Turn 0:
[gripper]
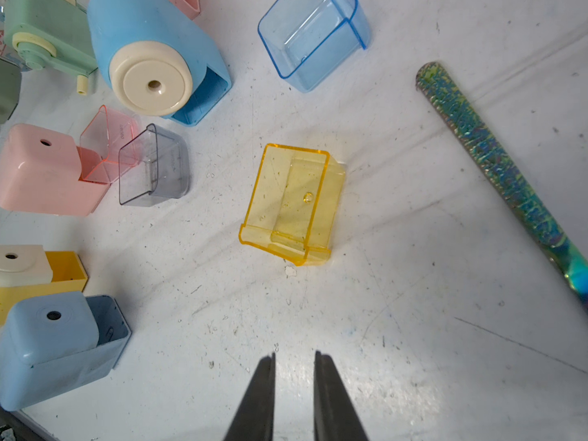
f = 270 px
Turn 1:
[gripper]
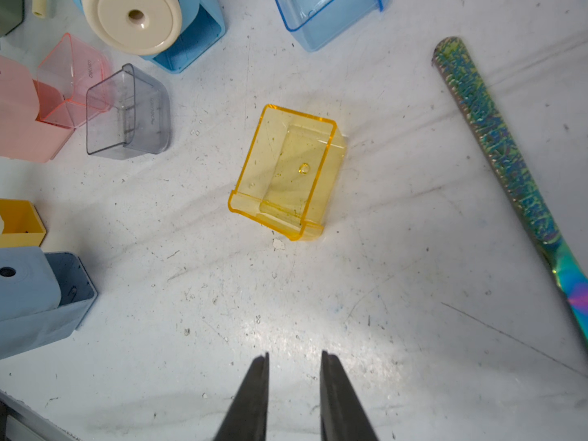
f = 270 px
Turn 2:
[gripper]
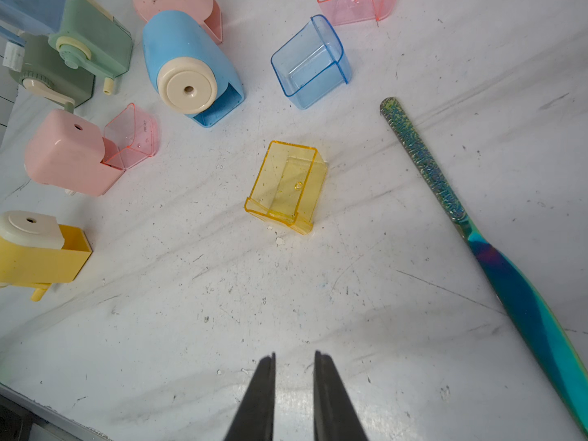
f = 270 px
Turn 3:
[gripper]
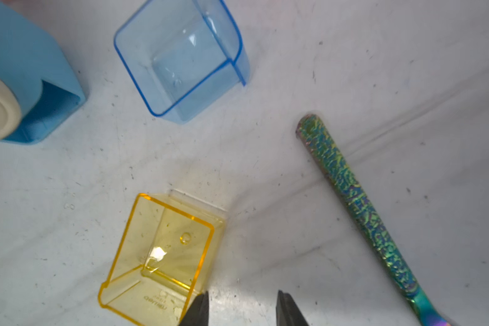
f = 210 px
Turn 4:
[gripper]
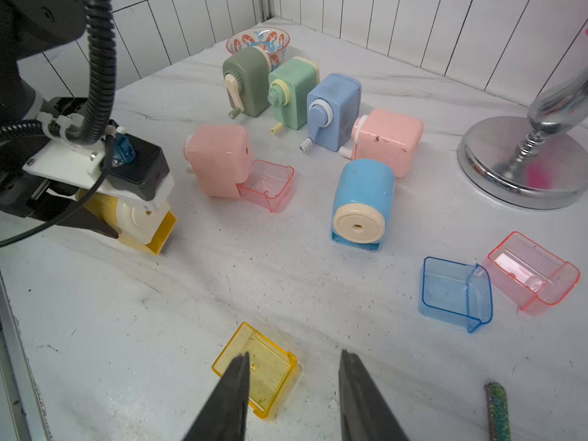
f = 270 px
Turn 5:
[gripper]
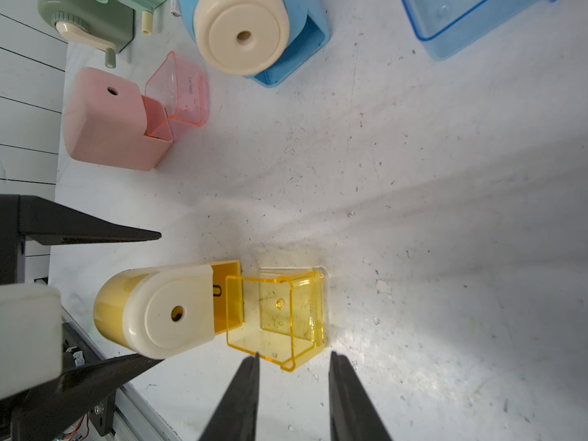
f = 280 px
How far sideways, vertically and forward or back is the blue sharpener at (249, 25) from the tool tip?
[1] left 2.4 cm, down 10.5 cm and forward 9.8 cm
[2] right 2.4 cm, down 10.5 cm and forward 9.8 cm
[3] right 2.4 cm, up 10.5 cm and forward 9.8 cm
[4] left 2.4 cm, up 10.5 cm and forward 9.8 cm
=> [4]
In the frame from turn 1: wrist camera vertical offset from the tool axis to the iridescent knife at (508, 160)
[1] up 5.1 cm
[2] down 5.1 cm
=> [1]
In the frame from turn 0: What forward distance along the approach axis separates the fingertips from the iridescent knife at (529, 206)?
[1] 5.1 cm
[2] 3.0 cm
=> [1]
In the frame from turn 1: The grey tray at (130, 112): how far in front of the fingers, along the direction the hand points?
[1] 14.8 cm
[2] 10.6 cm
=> [1]
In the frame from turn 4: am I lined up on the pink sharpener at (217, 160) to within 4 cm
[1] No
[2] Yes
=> [1]
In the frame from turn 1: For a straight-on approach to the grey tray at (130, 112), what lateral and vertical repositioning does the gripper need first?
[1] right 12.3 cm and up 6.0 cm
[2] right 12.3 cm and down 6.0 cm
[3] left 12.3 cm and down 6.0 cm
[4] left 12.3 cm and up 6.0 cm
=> [4]
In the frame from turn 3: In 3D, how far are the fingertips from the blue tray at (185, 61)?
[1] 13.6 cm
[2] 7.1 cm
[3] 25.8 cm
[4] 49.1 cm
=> [1]
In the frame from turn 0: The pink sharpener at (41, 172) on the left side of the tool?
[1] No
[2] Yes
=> [2]
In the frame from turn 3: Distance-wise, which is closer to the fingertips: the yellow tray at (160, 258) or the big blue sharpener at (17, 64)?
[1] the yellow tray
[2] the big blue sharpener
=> [1]
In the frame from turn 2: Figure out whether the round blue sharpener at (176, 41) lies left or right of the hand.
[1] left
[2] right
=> [1]
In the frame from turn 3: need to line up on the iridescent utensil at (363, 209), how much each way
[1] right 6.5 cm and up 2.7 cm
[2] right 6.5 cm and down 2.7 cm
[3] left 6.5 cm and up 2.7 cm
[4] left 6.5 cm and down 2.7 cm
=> [1]
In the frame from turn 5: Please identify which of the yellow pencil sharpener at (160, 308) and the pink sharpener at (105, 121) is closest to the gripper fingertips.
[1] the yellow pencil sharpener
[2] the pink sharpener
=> [1]
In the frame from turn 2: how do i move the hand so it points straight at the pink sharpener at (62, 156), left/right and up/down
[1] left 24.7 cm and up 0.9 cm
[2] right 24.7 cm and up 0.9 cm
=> [1]
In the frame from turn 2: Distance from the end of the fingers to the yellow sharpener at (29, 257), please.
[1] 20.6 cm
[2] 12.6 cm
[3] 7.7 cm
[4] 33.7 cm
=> [4]
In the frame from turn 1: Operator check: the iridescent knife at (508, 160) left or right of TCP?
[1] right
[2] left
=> [1]
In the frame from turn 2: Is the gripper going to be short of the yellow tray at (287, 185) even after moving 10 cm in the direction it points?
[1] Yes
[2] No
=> [1]
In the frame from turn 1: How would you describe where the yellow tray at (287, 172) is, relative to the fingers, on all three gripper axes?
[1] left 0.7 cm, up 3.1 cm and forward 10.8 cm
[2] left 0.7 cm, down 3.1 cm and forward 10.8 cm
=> [1]
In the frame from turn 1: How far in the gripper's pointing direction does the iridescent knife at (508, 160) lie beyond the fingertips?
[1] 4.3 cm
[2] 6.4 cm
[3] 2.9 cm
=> [2]
